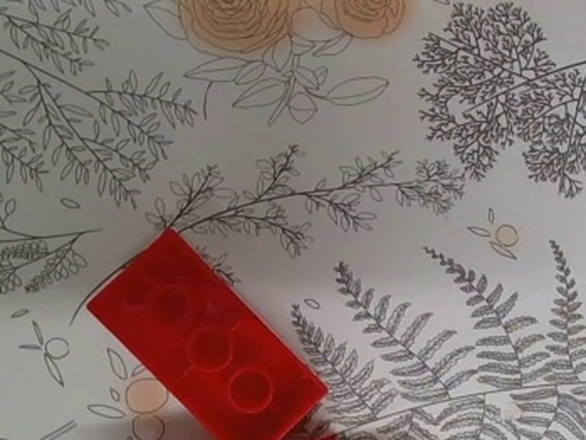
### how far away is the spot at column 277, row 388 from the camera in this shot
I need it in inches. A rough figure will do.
7 inches.

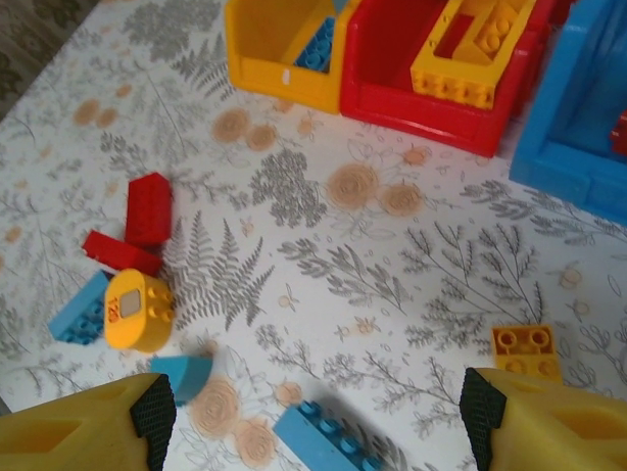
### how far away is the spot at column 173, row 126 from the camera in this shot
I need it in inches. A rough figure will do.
16 inches.

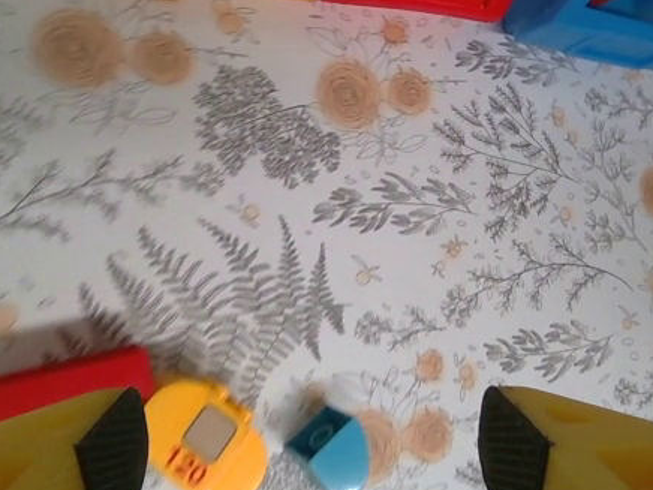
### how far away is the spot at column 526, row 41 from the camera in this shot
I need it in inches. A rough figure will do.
14 inches.

